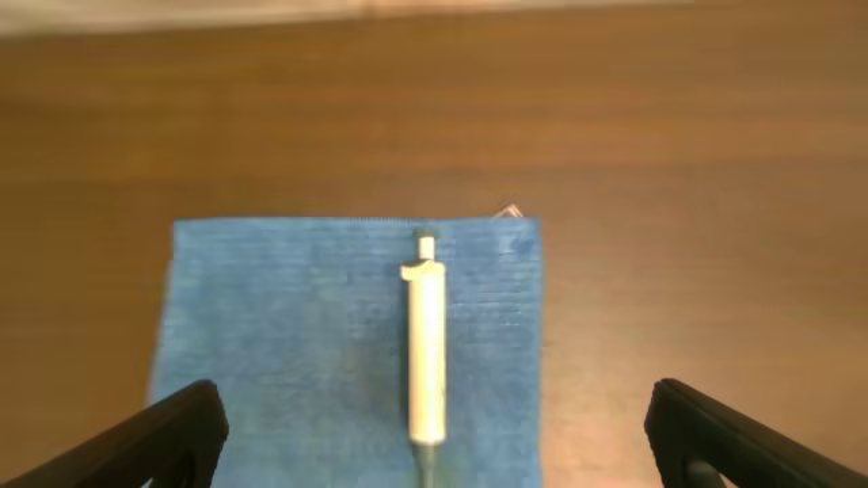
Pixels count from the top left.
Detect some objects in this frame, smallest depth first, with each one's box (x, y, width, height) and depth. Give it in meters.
1. cream syringe: [401, 229, 45, 259], 0.311 m
2. blue denim cloth: [152, 218, 390, 270], 0.329 m

